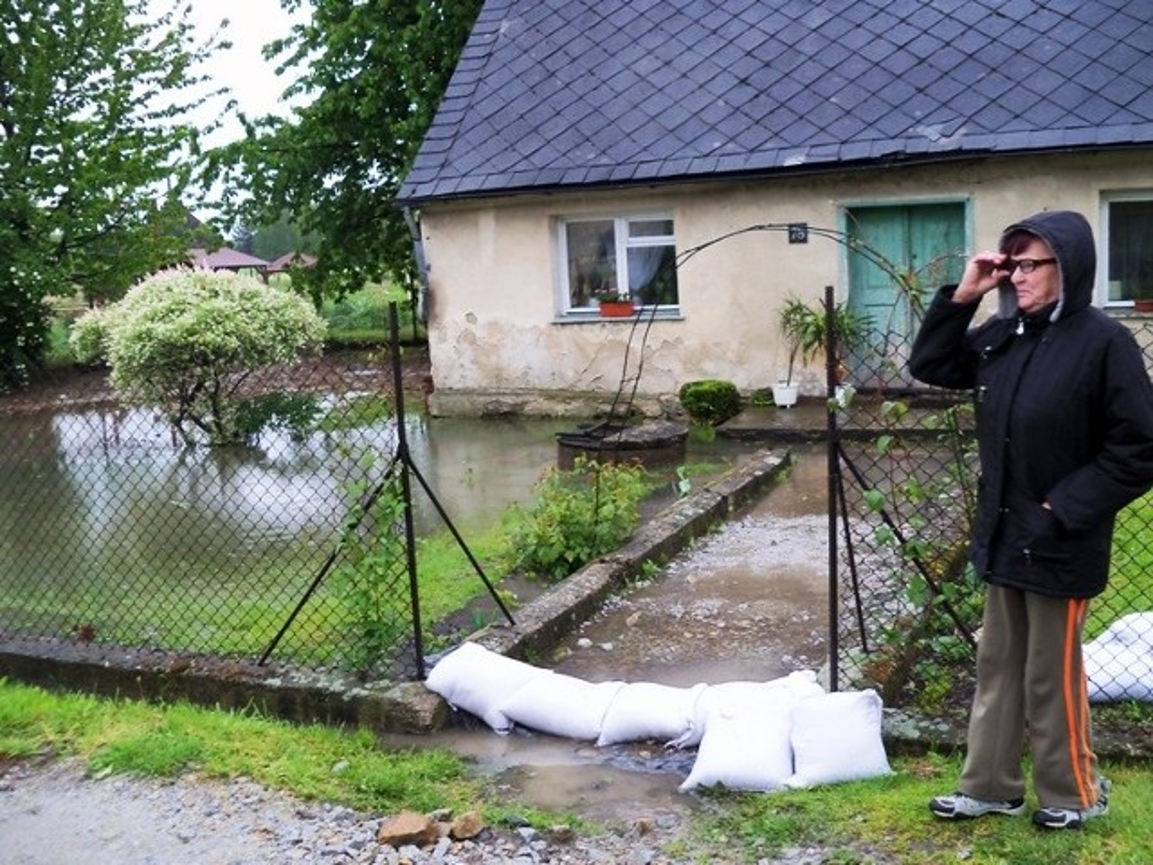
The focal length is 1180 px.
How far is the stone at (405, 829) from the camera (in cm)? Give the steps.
Endpoints: (377, 832), (441, 833)
Actual size ≈ 22.1 cm
Apparent size = √((441 − 377)² + (833 − 832)²) = 64 px
Distance from the camera = focal length × actual size ÷ apparent size = 1180 × 22.1 ÷ 64 = 407.5 cm
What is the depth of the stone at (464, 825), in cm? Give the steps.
Endpoints: (449, 825), (485, 825)
Actual size ≈ 12.6 cm
Apparent size = 485 − 449 = 36 px
Distance from the camera = focal length × actual size ÷ apparent size = 1180 × 12.6 ÷ 36 = 413.0 cm
